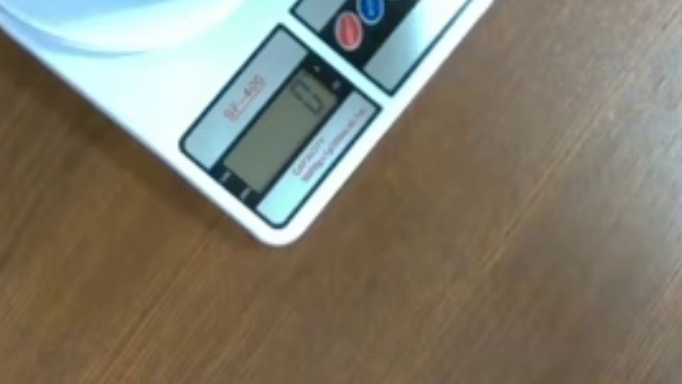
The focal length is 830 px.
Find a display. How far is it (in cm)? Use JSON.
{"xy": [260, 153], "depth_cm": 33.9}
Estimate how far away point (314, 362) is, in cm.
34.4
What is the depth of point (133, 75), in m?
0.339
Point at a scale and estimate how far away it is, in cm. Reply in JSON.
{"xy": [260, 72], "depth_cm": 34.1}
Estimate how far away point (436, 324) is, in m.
0.345
